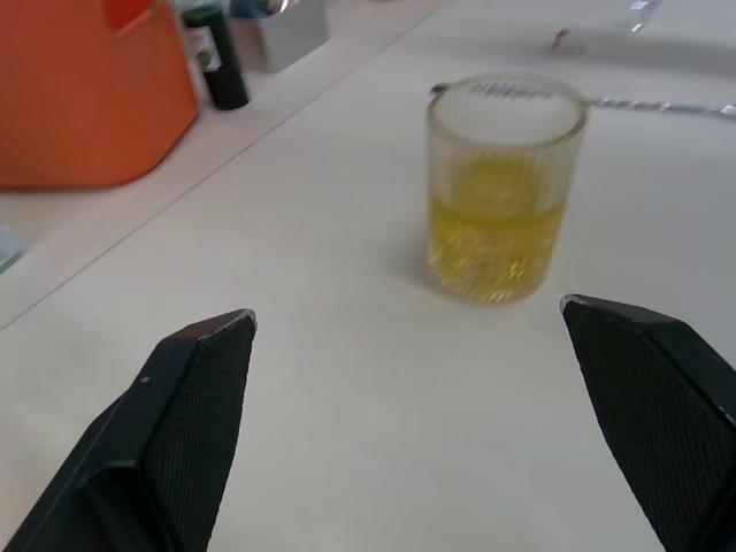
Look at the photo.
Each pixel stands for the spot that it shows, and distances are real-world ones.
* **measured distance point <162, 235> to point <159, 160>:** 10 cm
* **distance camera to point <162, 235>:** 32 cm
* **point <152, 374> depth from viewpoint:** 7 cm
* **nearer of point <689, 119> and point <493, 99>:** point <493, 99>
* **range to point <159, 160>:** 38 cm
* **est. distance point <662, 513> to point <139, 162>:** 38 cm
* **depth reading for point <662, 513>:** 7 cm
